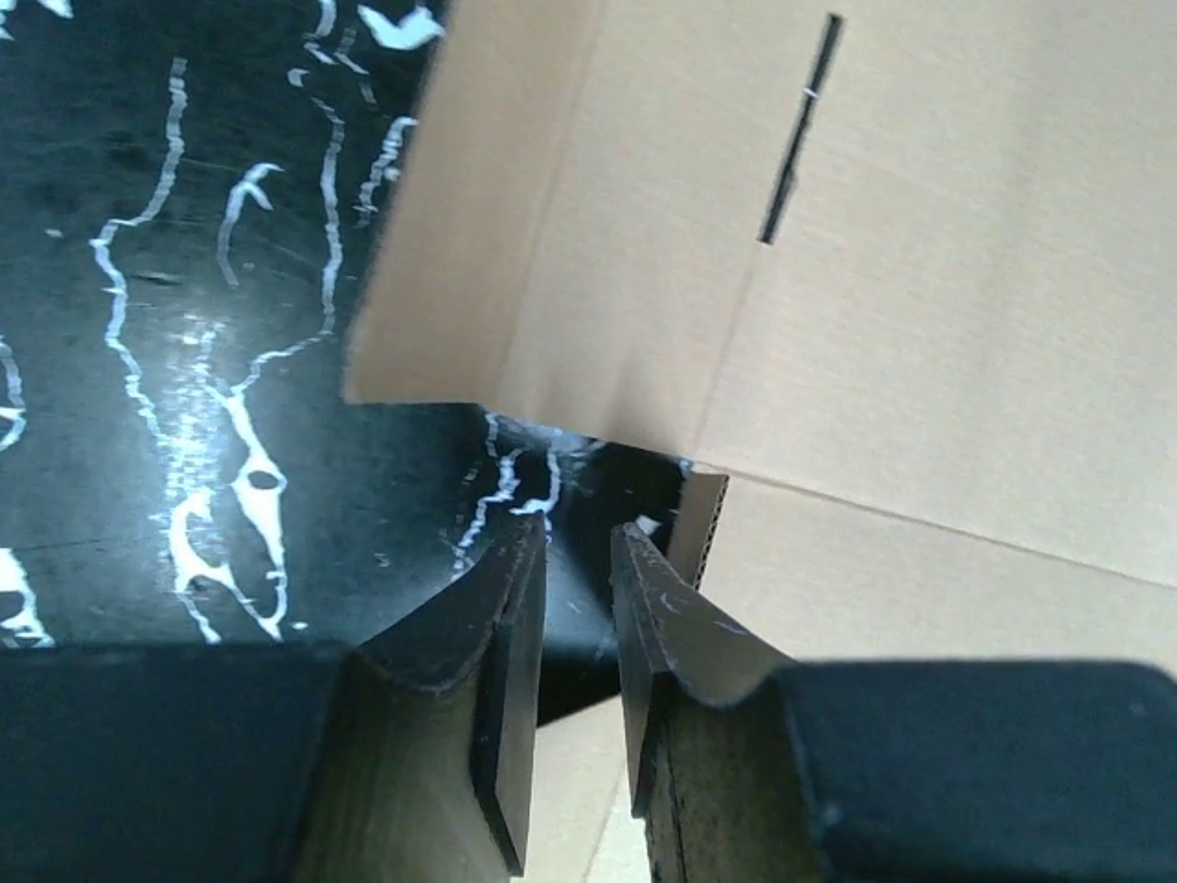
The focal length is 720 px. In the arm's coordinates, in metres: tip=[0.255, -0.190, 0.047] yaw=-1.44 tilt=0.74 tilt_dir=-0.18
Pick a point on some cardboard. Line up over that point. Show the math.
Cardboard: pixel (916, 390)
Going straight down, the gripper lands at: (543, 497)
Offset right in the picture: about 0.112 m
Offset up in the picture: about 0.027 m
Picture right, in the arm's axes = (cos(yaw), sin(yaw)) = (cos(-1.44), sin(-1.44)) = (0.130, -0.991)
Picture up, in the arm's axes = (-sin(yaw), cos(yaw)) = (0.991, 0.130)
Move = offset right * picture right + offset up * picture up = 0.112 * (0.130, -0.991) + 0.027 * (0.991, 0.130) = (0.041, -0.107) m
New position = tip + move = (0.255, -0.190) + (0.041, -0.107) = (0.296, -0.297) m
Length of the move = sqrt(0.041^2 + (-0.107)^2) = 0.115 m
Lined up before the move (within 0.02 m)? 0.115 >= 0.02, so no
